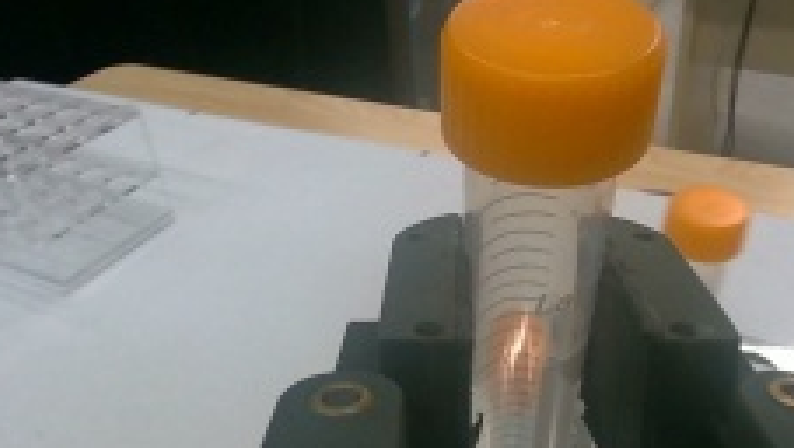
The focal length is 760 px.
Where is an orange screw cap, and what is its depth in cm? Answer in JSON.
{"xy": [704, 222], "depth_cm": 19.1}
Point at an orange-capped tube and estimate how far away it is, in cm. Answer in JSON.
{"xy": [561, 127], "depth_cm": 6.6}
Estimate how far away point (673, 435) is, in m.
0.079
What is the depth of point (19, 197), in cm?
37.5
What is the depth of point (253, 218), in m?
0.447
